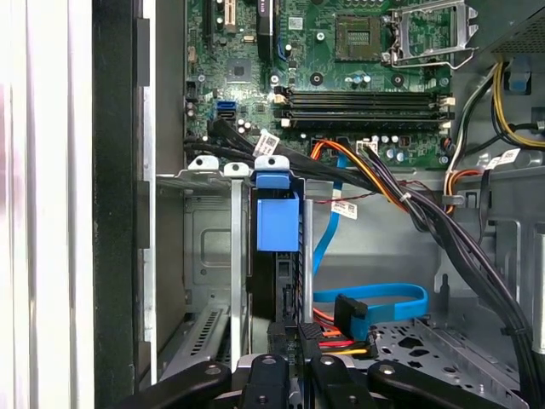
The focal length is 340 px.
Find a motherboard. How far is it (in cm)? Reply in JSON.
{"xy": [298, 70], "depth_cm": 31.0}
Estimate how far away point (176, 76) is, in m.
0.28
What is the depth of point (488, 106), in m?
0.32
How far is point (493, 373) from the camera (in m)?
0.22
